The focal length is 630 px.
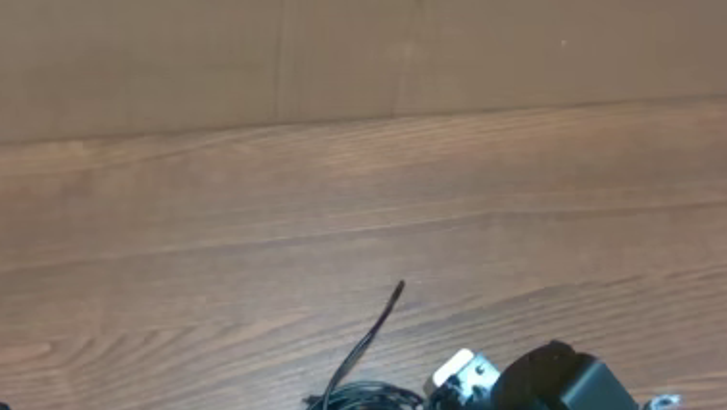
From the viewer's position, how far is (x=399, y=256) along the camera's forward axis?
70.1 cm

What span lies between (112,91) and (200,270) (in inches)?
8.84

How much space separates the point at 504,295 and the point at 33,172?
55.1 centimetres

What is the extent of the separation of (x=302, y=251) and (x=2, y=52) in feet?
1.213

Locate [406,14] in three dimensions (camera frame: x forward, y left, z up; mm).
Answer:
(681, -46, 205)

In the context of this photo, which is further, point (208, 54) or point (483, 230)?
point (483, 230)

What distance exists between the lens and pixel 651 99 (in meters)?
0.890

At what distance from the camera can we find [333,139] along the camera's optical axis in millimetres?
783

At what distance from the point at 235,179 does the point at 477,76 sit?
32.3 centimetres

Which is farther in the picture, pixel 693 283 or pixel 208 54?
pixel 693 283

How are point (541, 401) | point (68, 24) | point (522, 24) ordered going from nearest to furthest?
point (541, 401) < point (68, 24) < point (522, 24)

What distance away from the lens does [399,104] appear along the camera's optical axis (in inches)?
31.51

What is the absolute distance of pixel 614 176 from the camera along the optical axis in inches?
31.78

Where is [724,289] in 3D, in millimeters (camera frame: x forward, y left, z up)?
(731, -412, -97)

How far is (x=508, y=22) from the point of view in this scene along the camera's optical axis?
71.9 centimetres

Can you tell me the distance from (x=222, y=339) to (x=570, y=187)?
0.458 metres

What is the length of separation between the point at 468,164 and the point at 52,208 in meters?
0.491

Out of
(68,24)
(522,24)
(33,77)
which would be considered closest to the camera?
(68,24)

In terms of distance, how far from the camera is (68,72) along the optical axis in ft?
2.141

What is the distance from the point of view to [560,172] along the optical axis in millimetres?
798

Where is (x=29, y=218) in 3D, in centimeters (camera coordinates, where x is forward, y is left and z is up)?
(66.8, 36.8, -1.5)

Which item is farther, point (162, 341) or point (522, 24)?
point (522, 24)

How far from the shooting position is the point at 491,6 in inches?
27.35
